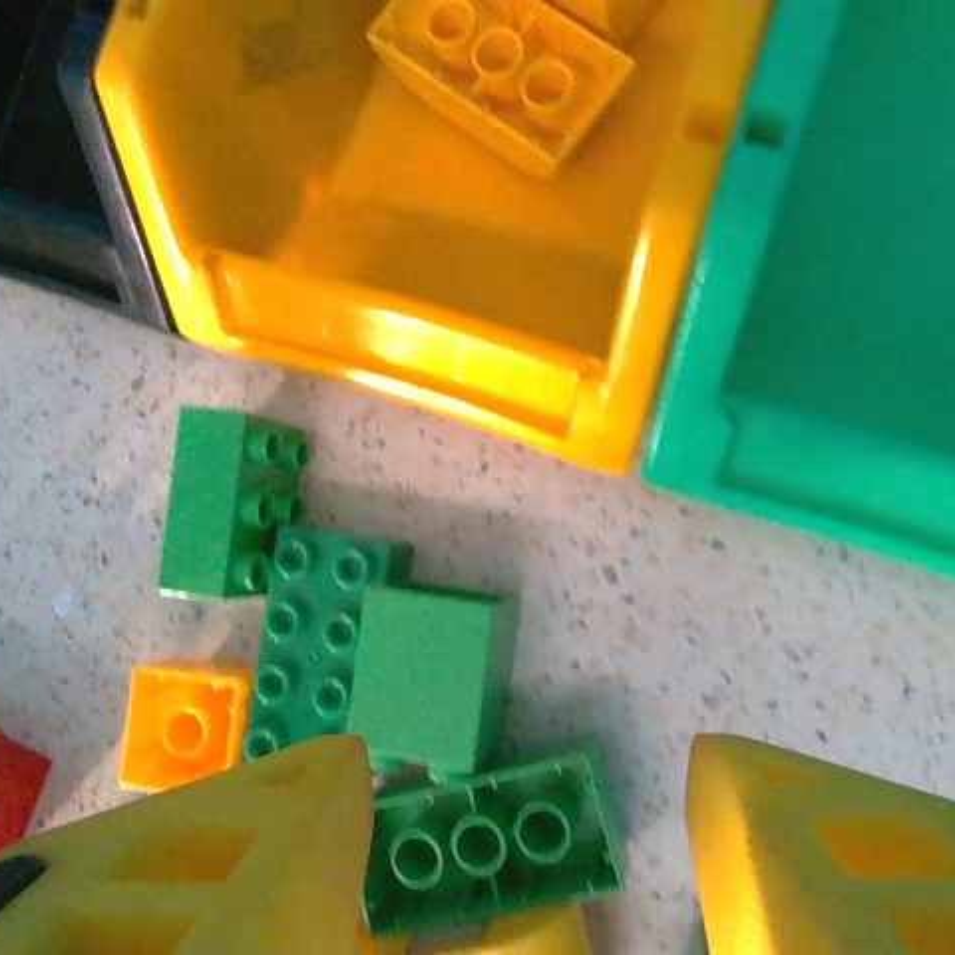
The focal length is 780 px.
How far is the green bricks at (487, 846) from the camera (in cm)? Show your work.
True span ≈ 3.1 cm
Edges: (472, 777), (503, 915)
Span in the image = √((503 − 472)² + (915 − 777)²) = 141 px
Distance from the camera = focal length × true span / span in the image = 780 × 3.1 / 141 = 17.1 cm
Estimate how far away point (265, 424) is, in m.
0.202
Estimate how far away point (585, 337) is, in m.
0.206
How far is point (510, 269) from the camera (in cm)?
21.2
